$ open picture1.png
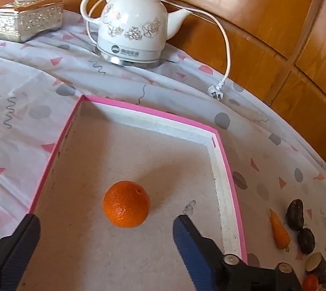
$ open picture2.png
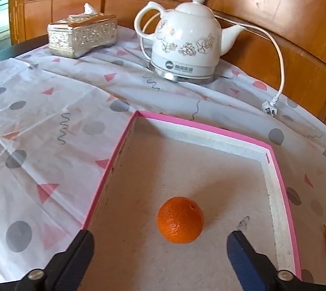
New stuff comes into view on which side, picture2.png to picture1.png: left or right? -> Right
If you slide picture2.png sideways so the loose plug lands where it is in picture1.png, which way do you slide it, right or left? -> Left
